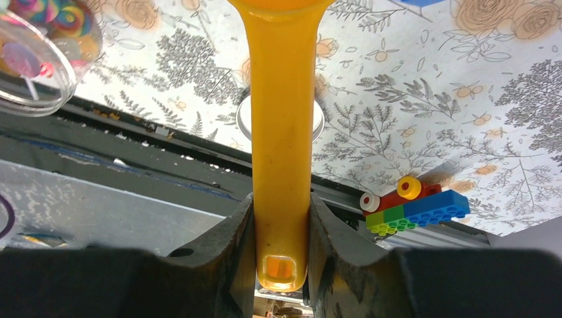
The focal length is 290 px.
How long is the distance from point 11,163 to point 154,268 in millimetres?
469

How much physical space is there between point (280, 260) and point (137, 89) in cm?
23.1

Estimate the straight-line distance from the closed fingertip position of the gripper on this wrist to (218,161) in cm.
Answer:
22.8

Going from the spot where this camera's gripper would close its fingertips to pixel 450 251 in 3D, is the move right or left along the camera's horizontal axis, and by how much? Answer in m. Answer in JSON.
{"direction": "right", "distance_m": 0.021}

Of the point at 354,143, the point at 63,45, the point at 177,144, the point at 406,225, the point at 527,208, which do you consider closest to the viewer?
the point at 63,45

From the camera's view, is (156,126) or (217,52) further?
(156,126)

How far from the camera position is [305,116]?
0.098 meters

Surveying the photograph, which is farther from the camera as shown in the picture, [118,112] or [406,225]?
[406,225]

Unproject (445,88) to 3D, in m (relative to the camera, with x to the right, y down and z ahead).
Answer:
(0.145, -0.066, 0.254)

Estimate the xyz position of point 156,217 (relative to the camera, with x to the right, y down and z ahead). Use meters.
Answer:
(-0.210, 0.092, 0.473)

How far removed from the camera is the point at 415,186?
344 mm

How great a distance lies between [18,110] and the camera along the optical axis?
0.211m

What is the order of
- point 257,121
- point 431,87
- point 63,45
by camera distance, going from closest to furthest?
point 257,121 → point 63,45 → point 431,87

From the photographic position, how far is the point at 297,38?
8.9 centimetres

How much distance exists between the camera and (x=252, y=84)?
0.096m

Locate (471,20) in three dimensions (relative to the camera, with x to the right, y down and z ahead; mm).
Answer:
(137, -103, 206)

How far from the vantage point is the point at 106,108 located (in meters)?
0.313

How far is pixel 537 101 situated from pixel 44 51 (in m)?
0.406

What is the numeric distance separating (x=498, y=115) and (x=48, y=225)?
27.68 inches

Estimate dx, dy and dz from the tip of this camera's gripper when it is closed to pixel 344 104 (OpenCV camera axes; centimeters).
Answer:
(5.8, -7.4, 12.4)

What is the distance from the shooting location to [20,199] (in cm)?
44.3

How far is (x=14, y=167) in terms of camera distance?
0.373 metres

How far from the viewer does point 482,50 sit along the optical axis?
0.736ft

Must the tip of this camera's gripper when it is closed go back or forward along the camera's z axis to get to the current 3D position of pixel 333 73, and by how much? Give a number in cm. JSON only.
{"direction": "forward", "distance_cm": 9.7}

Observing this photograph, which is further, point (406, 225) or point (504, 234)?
point (504, 234)

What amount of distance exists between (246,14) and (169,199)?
382mm
